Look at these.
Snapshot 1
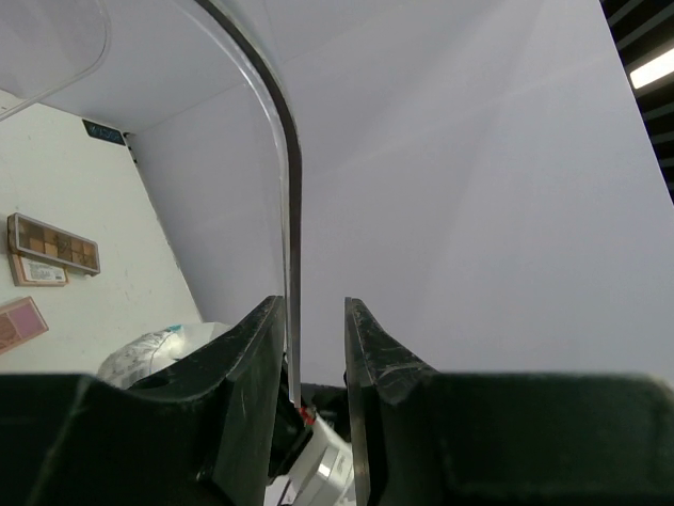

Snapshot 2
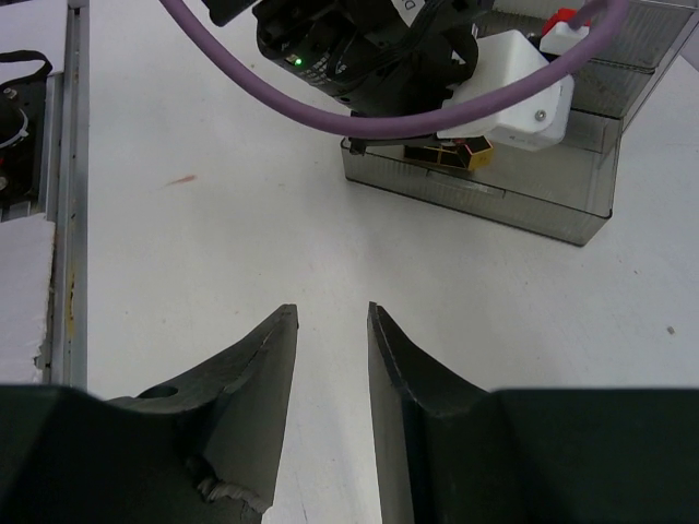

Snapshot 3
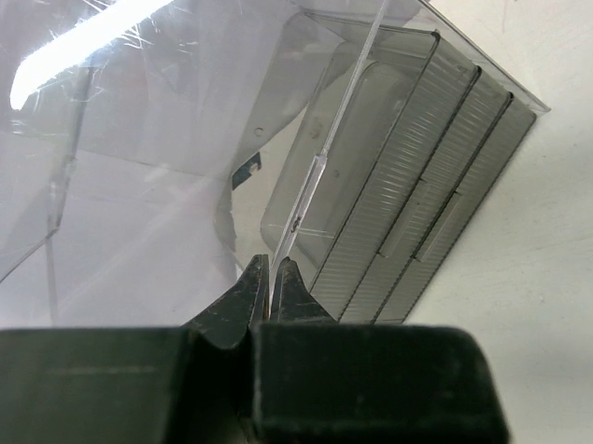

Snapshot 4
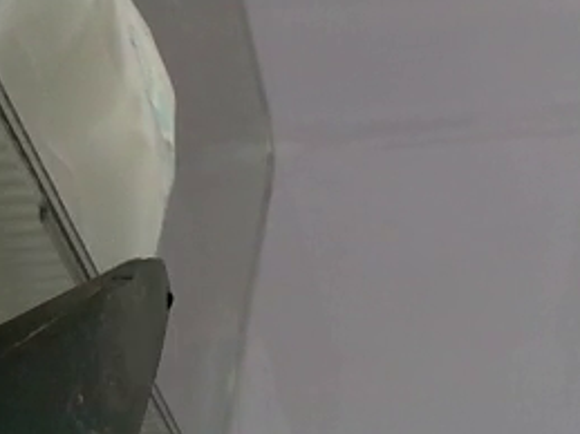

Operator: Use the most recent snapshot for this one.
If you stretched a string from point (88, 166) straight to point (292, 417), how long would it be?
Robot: 15.0 centimeters
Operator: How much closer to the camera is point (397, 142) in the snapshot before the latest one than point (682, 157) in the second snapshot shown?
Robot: 18.9 centimeters
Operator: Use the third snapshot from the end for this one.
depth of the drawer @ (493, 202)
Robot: 38.1 centimeters
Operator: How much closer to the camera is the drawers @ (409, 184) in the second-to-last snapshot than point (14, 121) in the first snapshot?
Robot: 31.1 centimeters
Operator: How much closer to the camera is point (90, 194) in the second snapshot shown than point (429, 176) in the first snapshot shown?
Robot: 36.1 centimeters
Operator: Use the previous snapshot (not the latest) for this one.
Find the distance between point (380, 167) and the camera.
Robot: 24.6 centimeters
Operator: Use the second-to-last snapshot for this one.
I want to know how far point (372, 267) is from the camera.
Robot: 29.8 centimeters
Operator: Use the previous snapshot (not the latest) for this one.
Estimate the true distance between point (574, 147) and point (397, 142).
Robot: 16.4 centimeters
